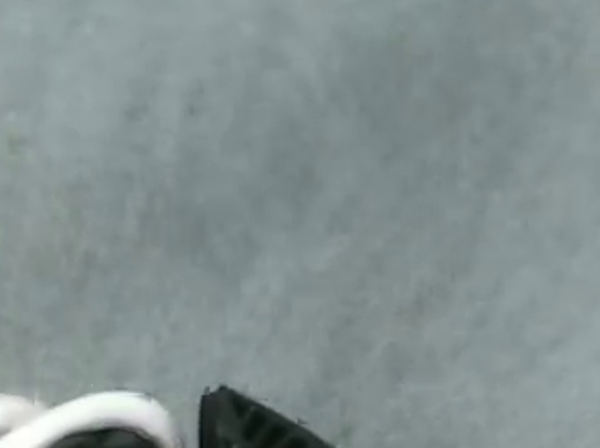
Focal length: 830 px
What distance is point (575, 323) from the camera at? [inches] 11.5
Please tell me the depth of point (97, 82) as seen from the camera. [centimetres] 26.4
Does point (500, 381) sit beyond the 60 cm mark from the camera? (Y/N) N
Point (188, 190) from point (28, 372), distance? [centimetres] 7.6
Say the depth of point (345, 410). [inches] 10.7
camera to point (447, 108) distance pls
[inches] 11.3
